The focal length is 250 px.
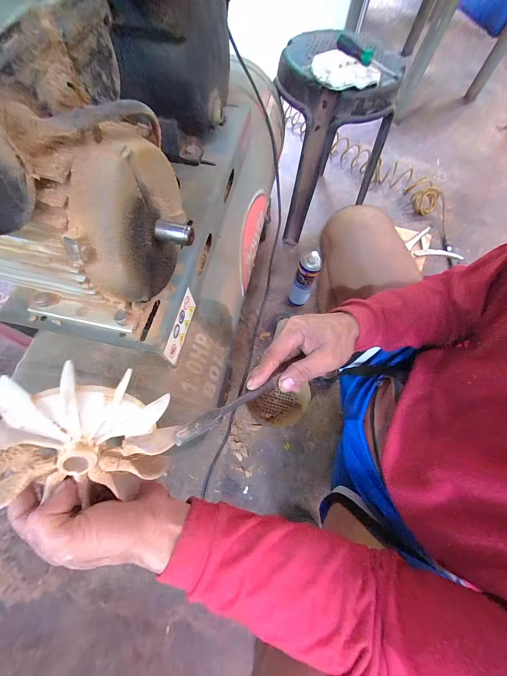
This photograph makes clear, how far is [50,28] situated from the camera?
0.156 m

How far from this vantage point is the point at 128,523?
20.8cm

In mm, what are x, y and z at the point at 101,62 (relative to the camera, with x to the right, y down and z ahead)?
(-117, -212, 193)

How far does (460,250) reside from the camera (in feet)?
3.330

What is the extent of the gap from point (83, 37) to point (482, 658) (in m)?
0.514

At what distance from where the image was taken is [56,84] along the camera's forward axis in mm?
167

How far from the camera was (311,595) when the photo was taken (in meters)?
0.221

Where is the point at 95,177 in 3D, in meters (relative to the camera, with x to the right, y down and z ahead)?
(-0.112, -0.114, 0.177)

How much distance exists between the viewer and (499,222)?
1.037 m

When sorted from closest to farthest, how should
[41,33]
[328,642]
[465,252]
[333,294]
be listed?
[41,33], [328,642], [333,294], [465,252]

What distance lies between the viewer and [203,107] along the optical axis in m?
0.436

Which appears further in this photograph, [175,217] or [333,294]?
[333,294]

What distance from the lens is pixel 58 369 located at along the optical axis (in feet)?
1.004

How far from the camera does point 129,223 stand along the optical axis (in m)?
0.201

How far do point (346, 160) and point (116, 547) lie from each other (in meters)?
1.544

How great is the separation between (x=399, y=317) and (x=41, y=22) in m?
0.400

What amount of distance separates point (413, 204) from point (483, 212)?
0.297 meters

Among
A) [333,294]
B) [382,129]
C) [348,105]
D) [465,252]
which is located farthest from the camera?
[465,252]

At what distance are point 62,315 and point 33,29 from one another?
0.239 m

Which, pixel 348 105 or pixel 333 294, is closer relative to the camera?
pixel 333 294

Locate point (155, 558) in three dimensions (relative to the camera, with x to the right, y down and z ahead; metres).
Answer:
(-0.082, 0.185, 0.209)

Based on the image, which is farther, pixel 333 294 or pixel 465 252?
pixel 465 252

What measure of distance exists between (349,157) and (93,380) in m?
1.452
